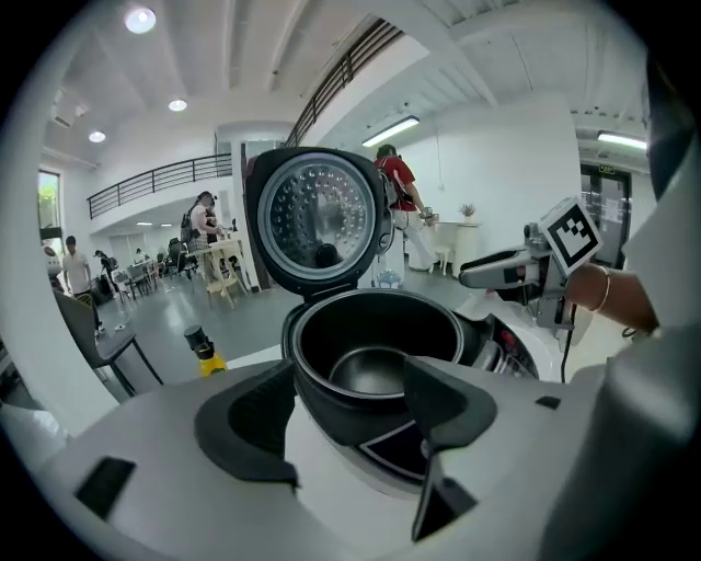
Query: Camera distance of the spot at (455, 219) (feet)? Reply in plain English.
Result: The distance between the lens and the spot at (455, 219) is 7.1 feet.
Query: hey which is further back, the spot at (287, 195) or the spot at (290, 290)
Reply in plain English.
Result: Depth comparison of the spot at (287, 195) and the spot at (290, 290): the farther is the spot at (290, 290).
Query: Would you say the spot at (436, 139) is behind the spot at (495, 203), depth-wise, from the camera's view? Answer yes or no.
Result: Yes
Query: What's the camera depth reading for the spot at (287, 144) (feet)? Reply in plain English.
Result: Measured from the camera, the spot at (287, 144) is 13.6 feet away.
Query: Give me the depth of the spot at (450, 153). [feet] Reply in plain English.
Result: The distance from the camera to the spot at (450, 153) comes out to 6.2 feet.
